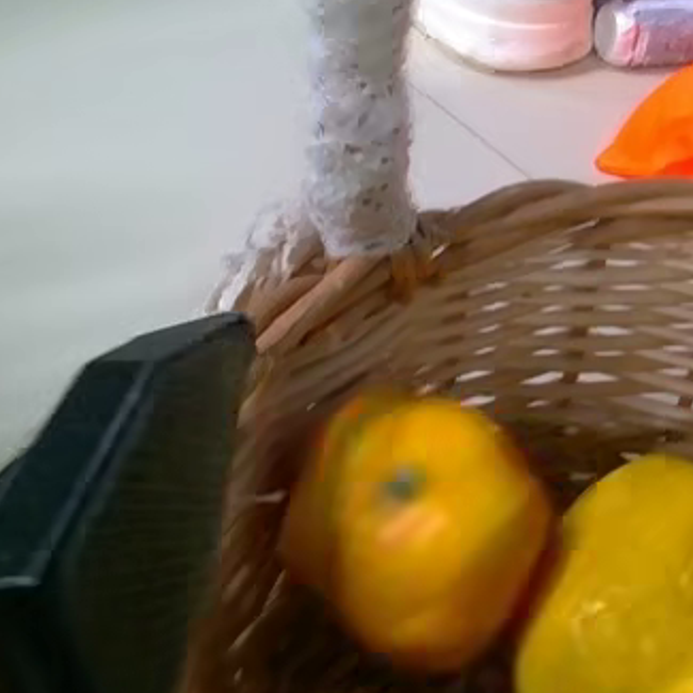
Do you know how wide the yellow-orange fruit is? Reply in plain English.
51 millimetres wide.
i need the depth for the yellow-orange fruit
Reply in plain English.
Roughly 155 millimetres.
